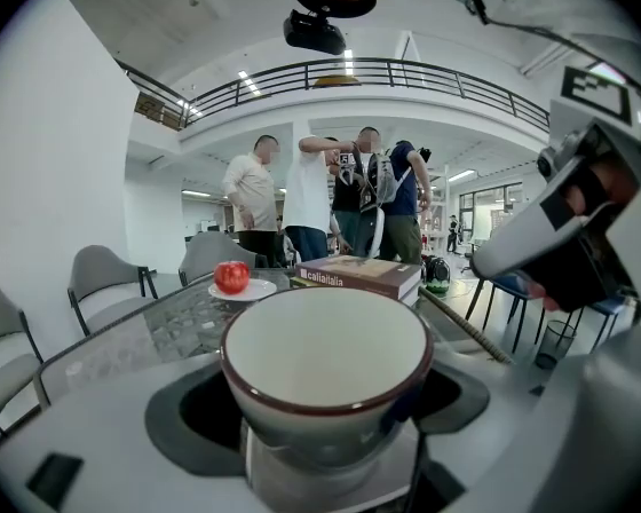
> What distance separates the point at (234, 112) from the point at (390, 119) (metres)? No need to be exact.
2.26 metres.
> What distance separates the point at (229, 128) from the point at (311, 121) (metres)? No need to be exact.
1.22 metres.
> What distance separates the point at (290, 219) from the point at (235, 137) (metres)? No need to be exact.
2.45 metres.
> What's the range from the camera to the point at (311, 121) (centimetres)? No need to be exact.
209 centimetres.
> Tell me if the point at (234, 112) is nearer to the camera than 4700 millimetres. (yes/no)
Yes.
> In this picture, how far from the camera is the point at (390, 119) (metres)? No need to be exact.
2.04 metres.
